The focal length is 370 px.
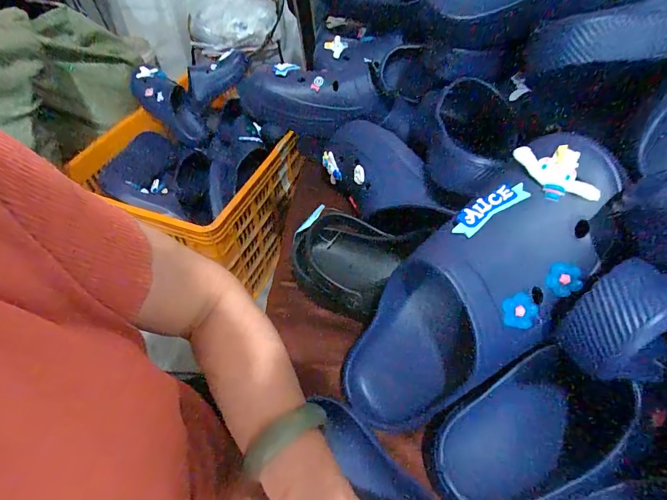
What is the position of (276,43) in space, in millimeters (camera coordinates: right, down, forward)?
(-249, -902, 1616)

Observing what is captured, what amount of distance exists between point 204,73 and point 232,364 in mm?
1085

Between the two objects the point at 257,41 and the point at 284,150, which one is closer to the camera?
the point at 284,150

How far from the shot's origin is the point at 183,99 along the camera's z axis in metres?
1.068

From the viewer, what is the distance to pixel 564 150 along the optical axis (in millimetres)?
276

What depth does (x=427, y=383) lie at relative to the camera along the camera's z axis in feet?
1.104

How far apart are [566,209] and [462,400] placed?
18.1cm

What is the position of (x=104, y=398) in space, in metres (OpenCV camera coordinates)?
(-0.120, 0.077, 0.193)

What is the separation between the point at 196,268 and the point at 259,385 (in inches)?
4.18

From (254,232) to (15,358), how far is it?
2.788 feet

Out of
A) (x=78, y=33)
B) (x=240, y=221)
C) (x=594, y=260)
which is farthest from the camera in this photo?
(x=78, y=33)

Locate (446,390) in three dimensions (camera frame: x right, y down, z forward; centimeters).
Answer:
(10.1, 12.6, 33.1)

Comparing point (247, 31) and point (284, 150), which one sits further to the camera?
point (247, 31)

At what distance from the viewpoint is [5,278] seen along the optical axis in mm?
172

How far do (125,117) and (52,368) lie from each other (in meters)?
1.116

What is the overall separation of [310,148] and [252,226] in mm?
251

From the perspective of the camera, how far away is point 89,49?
1043 mm

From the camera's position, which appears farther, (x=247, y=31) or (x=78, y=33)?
(x=247, y=31)

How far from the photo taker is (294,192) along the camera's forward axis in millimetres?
1095

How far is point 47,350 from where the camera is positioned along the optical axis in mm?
177

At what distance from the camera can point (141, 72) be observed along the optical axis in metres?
1.068

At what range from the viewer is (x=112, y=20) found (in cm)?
167.2

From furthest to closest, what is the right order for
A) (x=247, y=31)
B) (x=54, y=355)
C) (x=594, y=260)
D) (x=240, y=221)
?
1. (x=247, y=31)
2. (x=240, y=221)
3. (x=594, y=260)
4. (x=54, y=355)
